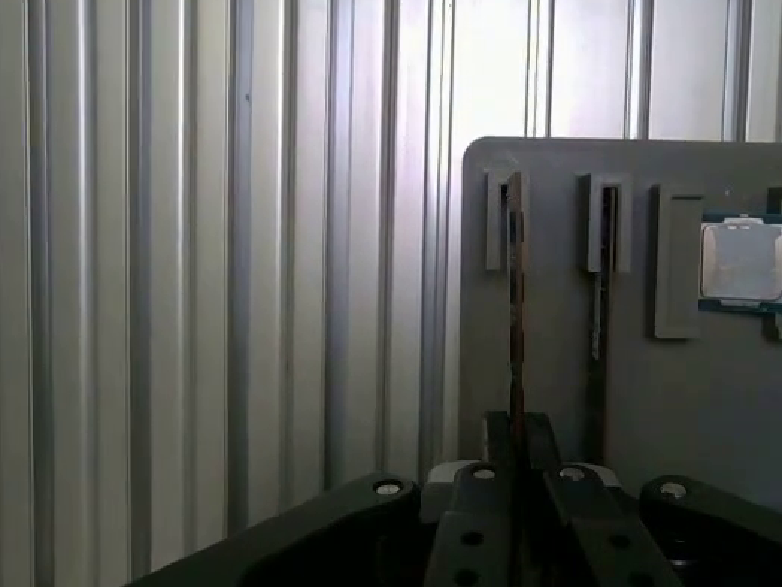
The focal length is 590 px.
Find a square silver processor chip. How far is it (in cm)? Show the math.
Pixel: (745, 250)
Edges: (744, 309), (749, 216)
Size in pixels = sqrt((749 - 744)^2 + (309 - 216)^2) = 93 px
Real size: about 3.5 cm
Depth = focal length * real size / size in pixels = 590 * 3.5 / 93 = 22.2 cm
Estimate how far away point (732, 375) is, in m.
0.229
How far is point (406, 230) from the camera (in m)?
0.231
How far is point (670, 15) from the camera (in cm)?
22.8
